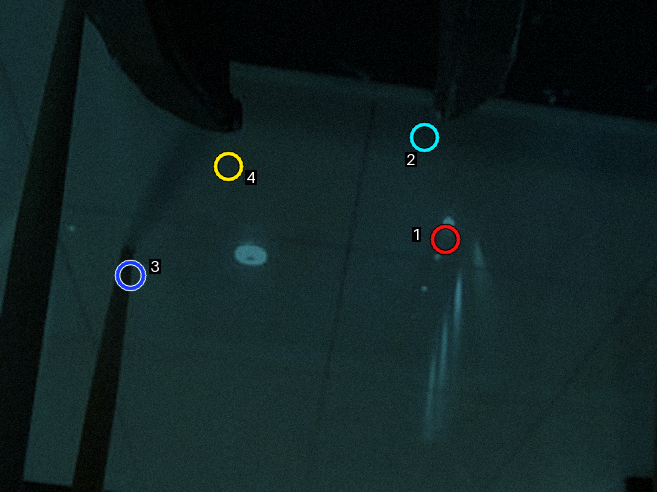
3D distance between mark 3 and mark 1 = 56 cm
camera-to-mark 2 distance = 115 cm
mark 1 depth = 134 cm
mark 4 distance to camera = 126 cm
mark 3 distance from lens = 147 cm
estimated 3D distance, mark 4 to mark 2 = 31 cm
